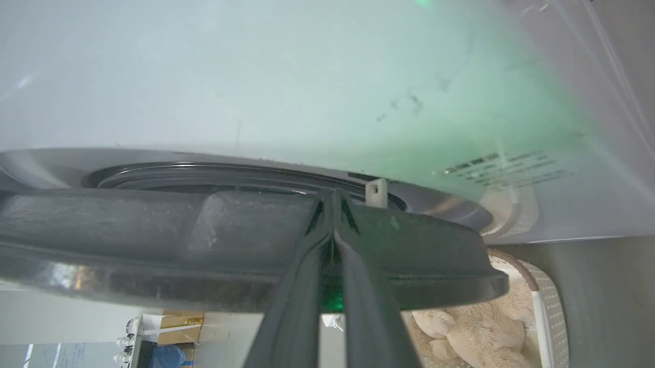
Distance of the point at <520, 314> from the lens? 40.3 centimeters
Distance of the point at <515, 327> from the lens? 40.7 centimeters
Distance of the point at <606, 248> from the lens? 37.1 centimeters
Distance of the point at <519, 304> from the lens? 40.5 centimeters
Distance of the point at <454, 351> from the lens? 45.5 centimeters
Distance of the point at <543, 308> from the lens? 31.0 centimeters
